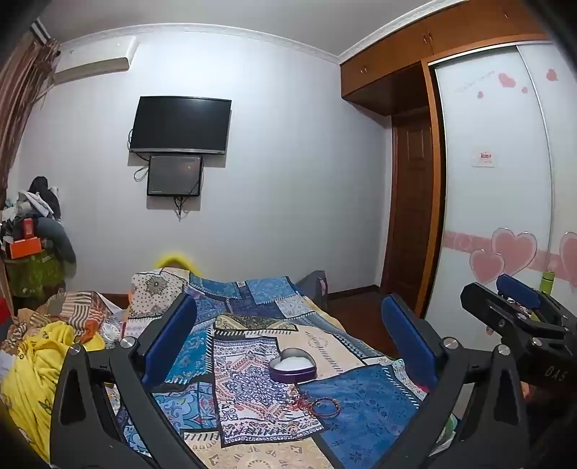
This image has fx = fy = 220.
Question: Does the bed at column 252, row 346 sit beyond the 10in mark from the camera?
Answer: yes

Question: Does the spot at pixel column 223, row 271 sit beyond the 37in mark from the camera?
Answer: yes

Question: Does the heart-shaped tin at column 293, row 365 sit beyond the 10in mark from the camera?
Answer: yes

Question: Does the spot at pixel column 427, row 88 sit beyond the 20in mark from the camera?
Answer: yes

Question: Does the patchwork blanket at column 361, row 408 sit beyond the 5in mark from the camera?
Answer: yes

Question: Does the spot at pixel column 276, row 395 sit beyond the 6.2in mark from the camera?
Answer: yes

